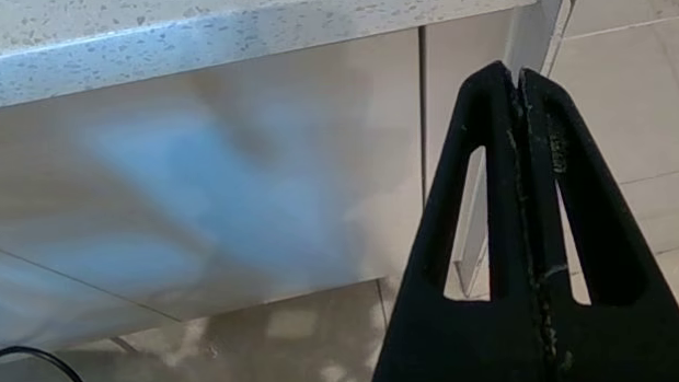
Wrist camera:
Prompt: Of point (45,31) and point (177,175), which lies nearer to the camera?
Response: point (45,31)

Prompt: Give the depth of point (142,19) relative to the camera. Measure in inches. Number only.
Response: 11.5

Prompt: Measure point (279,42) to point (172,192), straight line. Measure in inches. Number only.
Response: 10.7

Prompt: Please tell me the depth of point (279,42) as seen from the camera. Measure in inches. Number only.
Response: 12.2

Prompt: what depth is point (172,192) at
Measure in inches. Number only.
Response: 21.9

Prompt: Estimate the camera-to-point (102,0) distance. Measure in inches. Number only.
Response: 11.7

